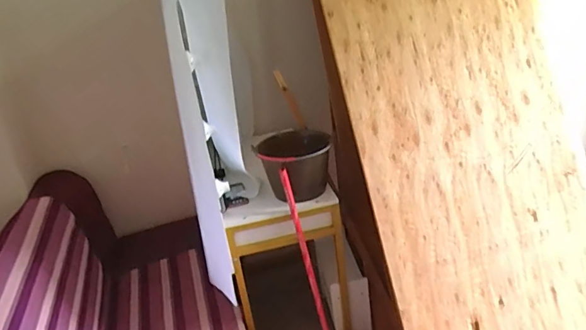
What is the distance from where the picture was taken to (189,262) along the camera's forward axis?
6.185 ft

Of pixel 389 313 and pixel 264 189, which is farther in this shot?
pixel 389 313

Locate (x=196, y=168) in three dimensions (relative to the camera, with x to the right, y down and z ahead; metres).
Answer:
(-0.298, 0.011, 1.354)

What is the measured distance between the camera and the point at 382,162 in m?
1.434

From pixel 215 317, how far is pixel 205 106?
0.810 metres

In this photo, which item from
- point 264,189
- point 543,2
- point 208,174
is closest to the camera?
point 208,174

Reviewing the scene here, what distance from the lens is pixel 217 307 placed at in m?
1.701

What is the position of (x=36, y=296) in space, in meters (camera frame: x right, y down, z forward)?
(-0.786, 0.403, 1.339)

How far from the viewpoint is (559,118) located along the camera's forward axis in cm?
158.3

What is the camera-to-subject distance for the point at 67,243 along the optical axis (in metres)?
1.584

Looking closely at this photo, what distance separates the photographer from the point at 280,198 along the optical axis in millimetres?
1485

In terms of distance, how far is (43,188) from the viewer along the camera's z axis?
1840mm

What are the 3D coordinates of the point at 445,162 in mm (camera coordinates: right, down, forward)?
(516, -7, 1475)

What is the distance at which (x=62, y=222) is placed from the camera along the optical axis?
155.4cm

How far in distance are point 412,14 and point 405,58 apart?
17.3 cm

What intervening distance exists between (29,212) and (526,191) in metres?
1.757

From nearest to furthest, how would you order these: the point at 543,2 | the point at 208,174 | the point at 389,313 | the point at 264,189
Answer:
the point at 208,174
the point at 264,189
the point at 389,313
the point at 543,2

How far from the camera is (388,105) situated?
1.484m

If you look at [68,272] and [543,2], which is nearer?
[68,272]

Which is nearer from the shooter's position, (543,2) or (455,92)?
(455,92)

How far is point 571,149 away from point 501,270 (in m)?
0.523

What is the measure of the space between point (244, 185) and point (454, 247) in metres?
0.765

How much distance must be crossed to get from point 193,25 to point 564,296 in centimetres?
149.6
